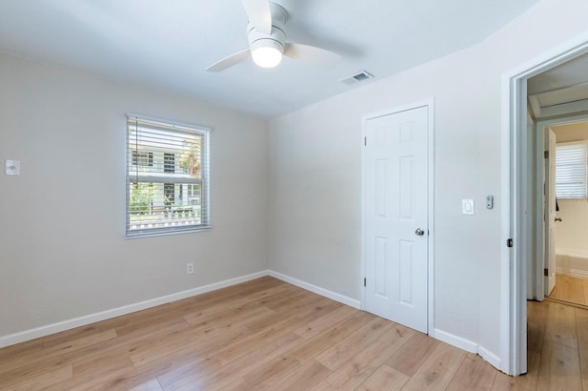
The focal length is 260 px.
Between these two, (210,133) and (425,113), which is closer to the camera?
(425,113)

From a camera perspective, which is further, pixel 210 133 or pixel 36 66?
pixel 210 133

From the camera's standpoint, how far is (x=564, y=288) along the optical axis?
11.2 ft

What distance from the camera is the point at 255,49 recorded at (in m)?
1.54

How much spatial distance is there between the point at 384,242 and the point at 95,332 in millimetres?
2831

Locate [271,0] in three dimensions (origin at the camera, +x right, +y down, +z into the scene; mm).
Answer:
(-134, -1131, 1528)

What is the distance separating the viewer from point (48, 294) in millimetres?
2312

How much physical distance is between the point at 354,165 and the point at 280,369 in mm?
2049

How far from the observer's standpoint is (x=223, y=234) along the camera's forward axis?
354 centimetres

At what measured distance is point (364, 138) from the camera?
282 cm

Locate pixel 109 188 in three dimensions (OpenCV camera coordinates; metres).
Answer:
(-1.86, -0.07, 2.62)

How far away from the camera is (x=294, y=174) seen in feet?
12.1

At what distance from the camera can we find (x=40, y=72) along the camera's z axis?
227 centimetres

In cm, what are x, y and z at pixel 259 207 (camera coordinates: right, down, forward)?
(-52, 18, 396)

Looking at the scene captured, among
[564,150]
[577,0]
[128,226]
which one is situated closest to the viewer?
[577,0]

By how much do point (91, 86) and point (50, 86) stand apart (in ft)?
1.00

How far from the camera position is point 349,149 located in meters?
2.98

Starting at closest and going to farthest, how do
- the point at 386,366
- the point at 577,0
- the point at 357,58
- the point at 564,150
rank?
1. the point at 577,0
2. the point at 386,366
3. the point at 357,58
4. the point at 564,150

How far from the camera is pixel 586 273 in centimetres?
378

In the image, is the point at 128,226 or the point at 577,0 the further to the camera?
the point at 128,226

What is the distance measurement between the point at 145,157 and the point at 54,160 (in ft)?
2.46

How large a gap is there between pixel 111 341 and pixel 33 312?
738mm

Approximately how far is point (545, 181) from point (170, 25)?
420cm
